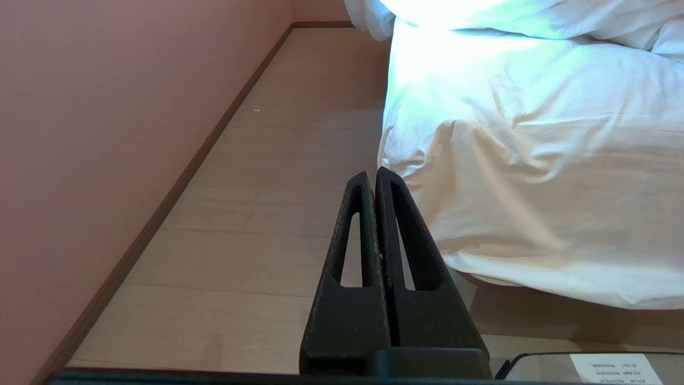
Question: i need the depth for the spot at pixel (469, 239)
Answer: About 49.5 centimetres.

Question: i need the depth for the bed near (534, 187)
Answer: About 44.4 centimetres.

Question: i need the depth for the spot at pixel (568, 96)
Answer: About 41.6 centimetres.

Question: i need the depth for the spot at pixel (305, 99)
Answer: About 162.0 centimetres.

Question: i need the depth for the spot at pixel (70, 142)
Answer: About 73.9 centimetres.

